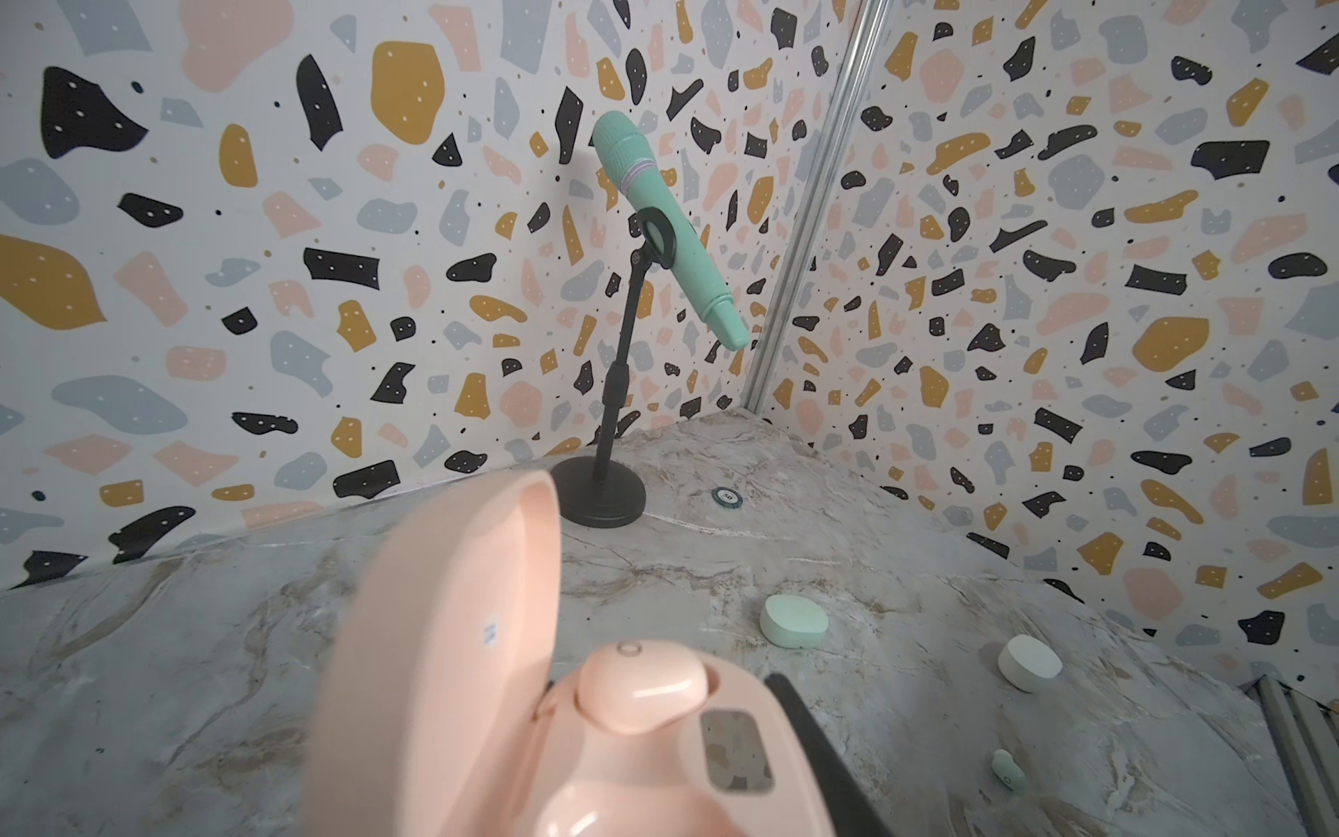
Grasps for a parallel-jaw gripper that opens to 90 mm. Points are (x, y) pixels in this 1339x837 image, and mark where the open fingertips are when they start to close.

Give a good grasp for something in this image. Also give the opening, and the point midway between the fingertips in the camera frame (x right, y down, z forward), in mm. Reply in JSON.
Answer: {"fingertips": [[752, 630], [830, 642]], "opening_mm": 75, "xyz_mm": [117, 164, 420]}

